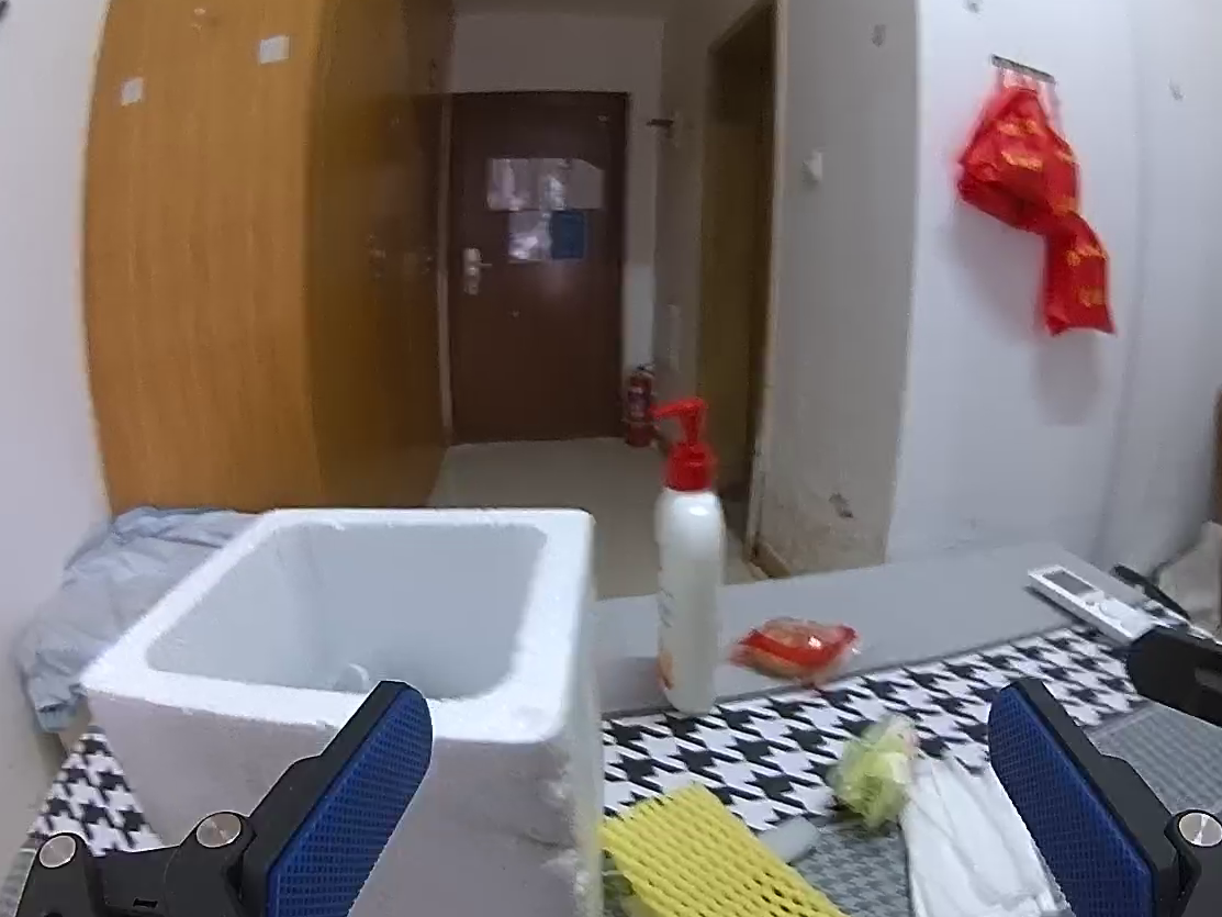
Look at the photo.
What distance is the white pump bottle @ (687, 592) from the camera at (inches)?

Roughly 16 inches.

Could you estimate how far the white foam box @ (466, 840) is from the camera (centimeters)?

Looks like 17 centimeters.

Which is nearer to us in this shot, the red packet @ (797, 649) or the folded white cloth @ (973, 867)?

Going with the folded white cloth.

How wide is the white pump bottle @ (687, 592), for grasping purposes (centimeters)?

Best guess: 4 centimeters.

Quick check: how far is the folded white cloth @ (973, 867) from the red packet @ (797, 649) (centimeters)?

About 21 centimeters.

